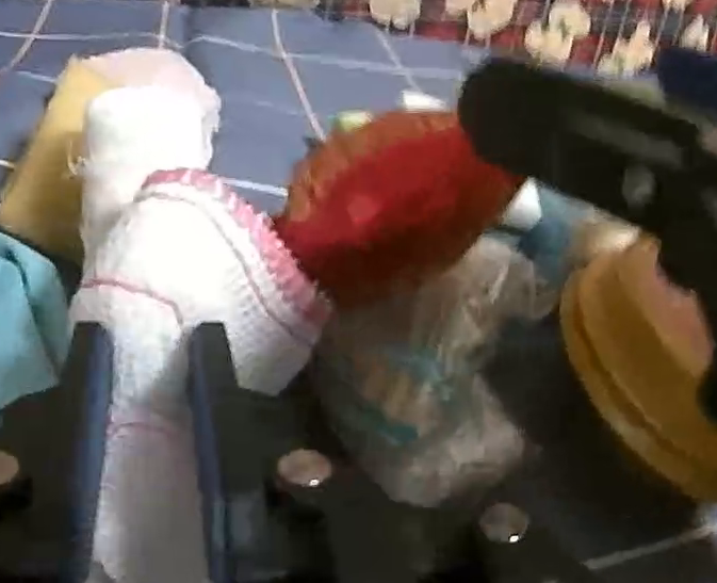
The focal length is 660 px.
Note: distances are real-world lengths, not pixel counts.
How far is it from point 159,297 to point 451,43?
1.608 feet

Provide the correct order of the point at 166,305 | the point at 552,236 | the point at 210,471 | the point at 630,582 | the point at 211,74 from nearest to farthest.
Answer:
1. the point at 210,471
2. the point at 166,305
3. the point at 630,582
4. the point at 552,236
5. the point at 211,74

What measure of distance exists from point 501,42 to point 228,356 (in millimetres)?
558

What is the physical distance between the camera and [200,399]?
0.100 m

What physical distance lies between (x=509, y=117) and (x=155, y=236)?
7.1cm

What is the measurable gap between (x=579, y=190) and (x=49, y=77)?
313mm

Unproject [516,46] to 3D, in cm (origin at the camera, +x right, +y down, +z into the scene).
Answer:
(16.6, -22.6, 59.6)

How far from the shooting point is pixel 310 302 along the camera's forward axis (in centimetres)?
14.2

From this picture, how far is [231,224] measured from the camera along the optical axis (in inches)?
5.14

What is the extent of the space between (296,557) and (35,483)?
35 millimetres

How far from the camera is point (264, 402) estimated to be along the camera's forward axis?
0.101 metres

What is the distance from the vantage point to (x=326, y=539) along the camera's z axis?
7.4cm

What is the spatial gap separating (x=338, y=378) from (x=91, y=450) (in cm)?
8.3

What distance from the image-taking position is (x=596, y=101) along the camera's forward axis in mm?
91

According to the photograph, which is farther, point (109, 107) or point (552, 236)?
point (552, 236)

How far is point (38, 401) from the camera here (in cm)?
9.1

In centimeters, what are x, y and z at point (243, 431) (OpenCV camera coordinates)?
(-1.6, 2.0, 9.3)

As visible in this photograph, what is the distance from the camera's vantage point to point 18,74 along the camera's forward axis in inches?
11.97

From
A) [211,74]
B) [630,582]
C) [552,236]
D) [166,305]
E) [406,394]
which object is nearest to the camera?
[166,305]

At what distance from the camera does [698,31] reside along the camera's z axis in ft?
2.105

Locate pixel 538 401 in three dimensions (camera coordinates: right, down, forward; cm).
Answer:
(6.2, 3.8, 21.4)

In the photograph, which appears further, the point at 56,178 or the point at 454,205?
the point at 56,178

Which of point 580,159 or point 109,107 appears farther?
point 109,107
